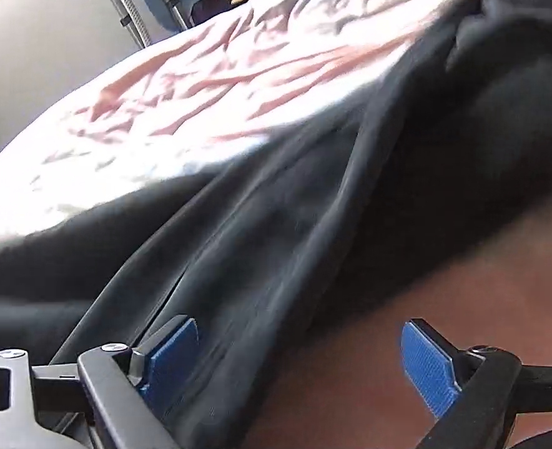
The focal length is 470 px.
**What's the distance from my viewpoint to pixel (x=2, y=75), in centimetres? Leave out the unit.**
153

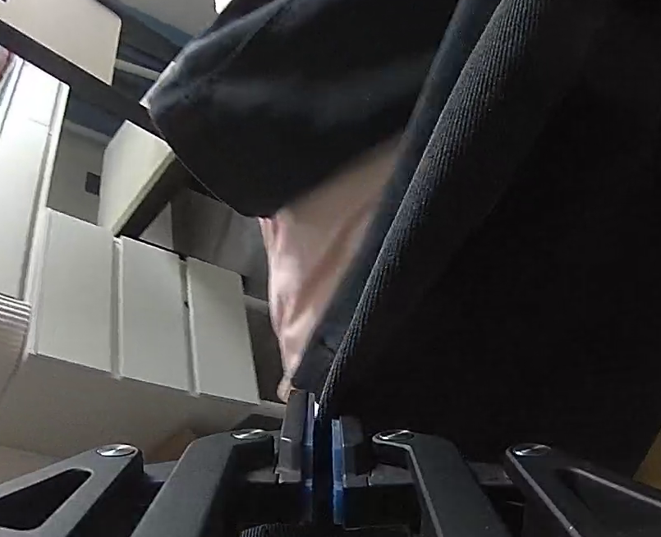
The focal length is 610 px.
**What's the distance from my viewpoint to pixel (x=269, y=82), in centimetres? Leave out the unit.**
33

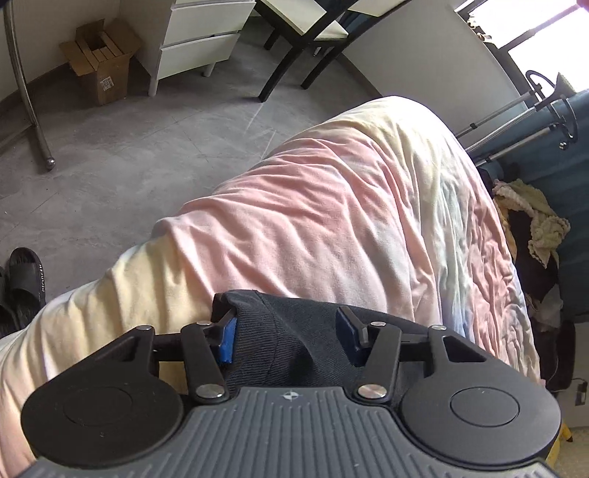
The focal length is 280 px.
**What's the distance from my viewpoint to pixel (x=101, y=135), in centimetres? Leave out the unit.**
72

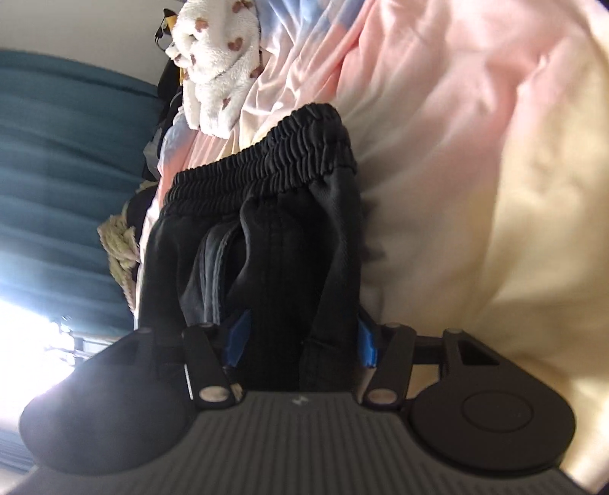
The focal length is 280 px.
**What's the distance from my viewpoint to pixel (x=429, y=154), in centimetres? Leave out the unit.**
13

